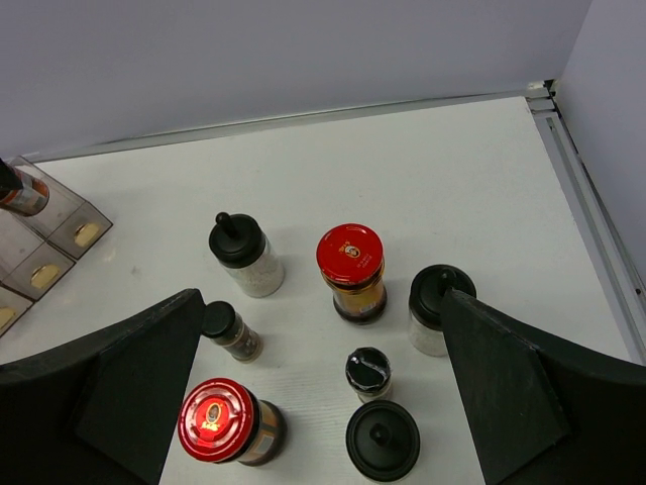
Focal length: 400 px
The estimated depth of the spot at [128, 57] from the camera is 61.9cm.
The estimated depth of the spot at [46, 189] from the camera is 58.2cm.
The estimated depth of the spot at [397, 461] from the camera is 31.0cm.
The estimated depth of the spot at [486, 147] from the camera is 59.4cm.
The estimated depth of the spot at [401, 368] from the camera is 45.1cm.
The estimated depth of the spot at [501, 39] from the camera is 59.5cm.
